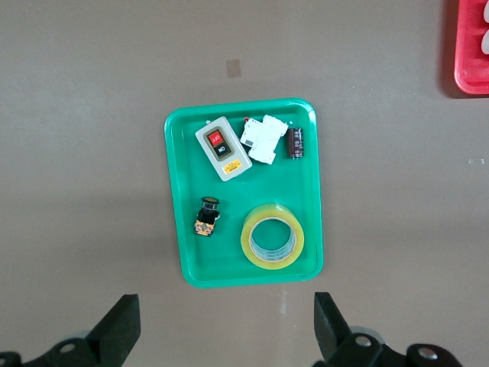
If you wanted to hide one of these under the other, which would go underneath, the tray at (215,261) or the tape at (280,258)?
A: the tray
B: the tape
B
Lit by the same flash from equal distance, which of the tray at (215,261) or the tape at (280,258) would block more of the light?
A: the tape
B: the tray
B
